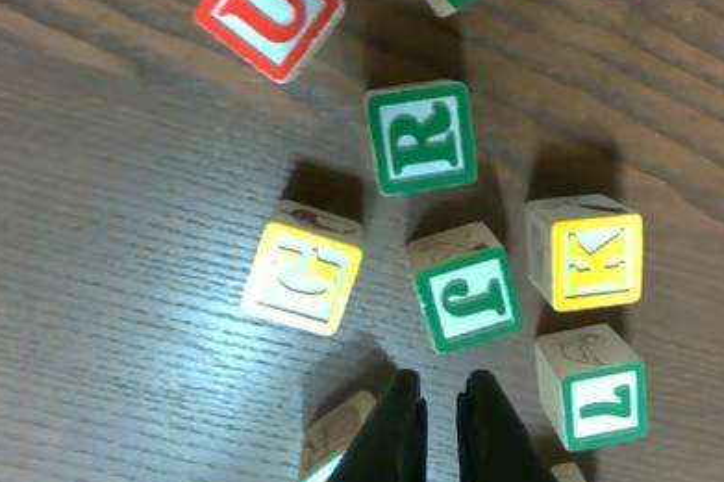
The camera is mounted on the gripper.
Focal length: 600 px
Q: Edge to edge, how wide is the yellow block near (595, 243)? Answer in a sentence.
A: To grasp the yellow block near (595, 243), the gripper must open about 1.2 inches.
